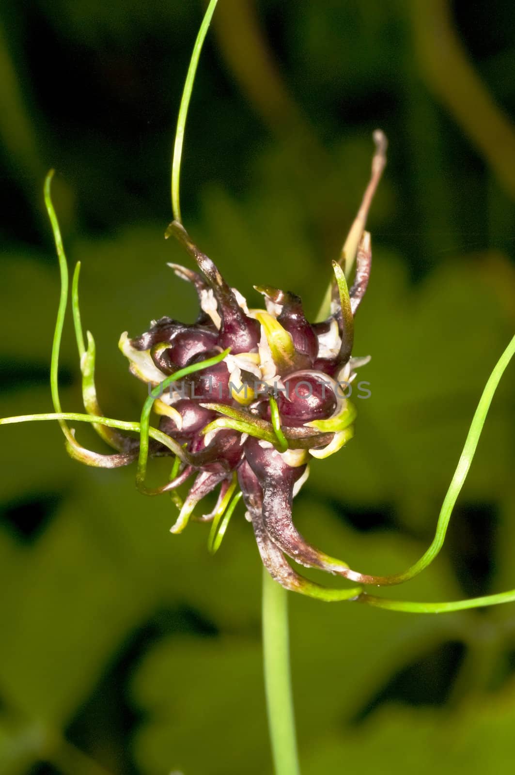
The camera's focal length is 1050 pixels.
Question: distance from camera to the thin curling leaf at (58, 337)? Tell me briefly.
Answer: The thin curling leaf at (58, 337) has a depth from the camera of 9.0 centimetres.

